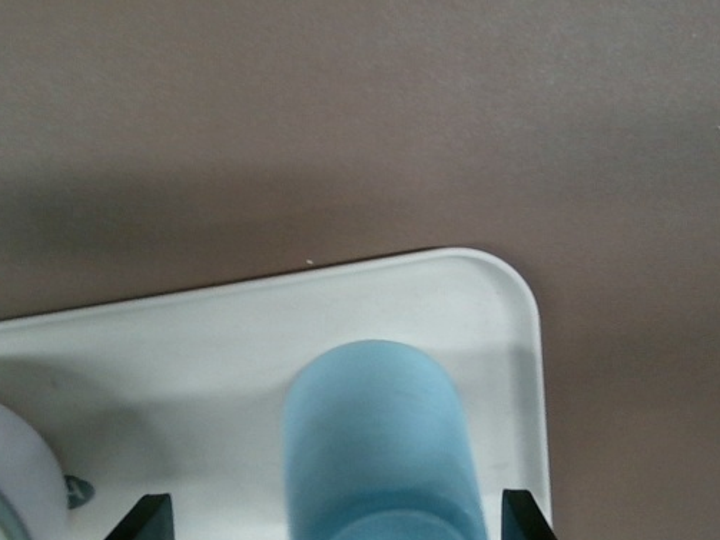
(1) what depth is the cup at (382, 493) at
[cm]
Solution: 14.2 cm
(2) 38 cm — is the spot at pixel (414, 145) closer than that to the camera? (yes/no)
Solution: yes
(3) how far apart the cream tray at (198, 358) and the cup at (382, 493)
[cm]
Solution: 10.5 cm
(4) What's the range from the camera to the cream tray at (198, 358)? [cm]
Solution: 21.8 cm
